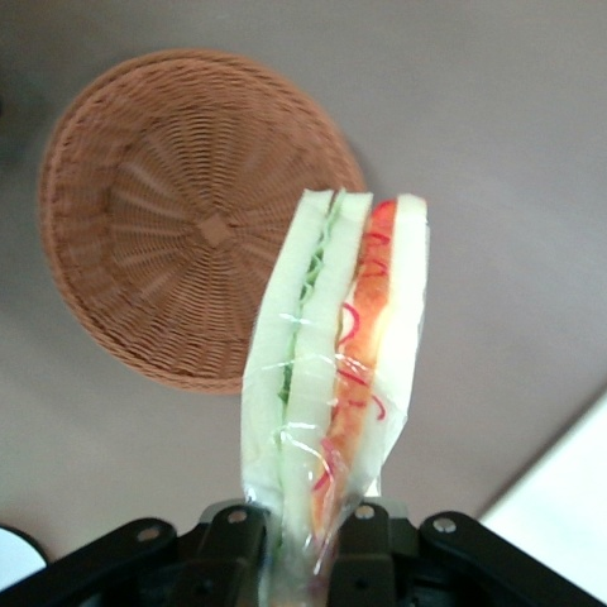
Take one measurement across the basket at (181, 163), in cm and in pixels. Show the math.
Physical span: about 28.8 cm
Edge pixels: (97, 340), (265, 68)
Span in pixels = sqrt((265 - 97)^2 + (340 - 68)^2) = 320 px
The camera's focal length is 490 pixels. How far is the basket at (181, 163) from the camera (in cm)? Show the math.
Depth = focal length * physical span / span in pixels = 490 * 28.8 / 320 = 44.1 cm
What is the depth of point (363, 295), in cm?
14.2
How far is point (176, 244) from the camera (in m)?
0.465
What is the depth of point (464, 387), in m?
0.498
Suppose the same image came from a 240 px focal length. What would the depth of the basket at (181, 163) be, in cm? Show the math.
Depth = focal length * physical span / span in pixels = 240 * 28.8 / 320 = 21.6 cm
